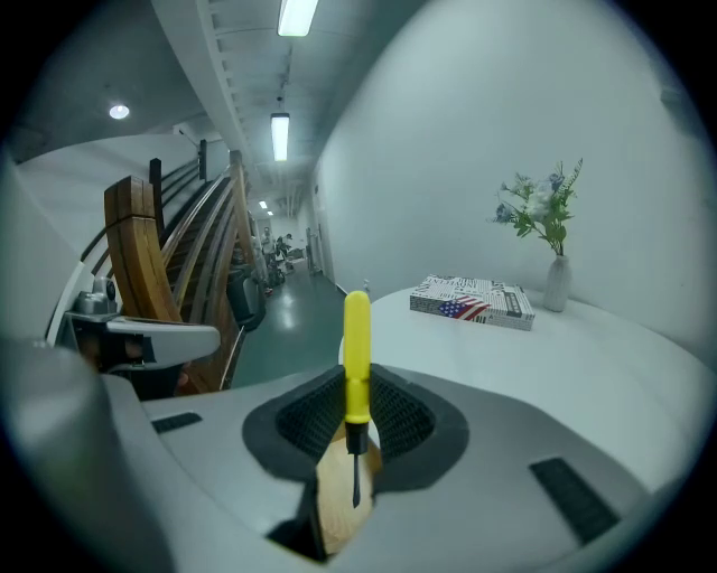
The distance from point x=305, y=296 to the handle at x=355, y=346 is 104 inches.
From the viewpoint, point x=510, y=228 is farther than the handle at x=355, y=346 by approximately 12 inches.
Point x=276, y=174 and point x=254, y=350 sit about 130 inches from each other.
In camera coordinates, point x=276, y=174 has a depth of 113 inches.
Point x=254, y=350 has a depth from the camera of 54 inches.
The camera is separated from point x=361, y=283 by 67 inches.
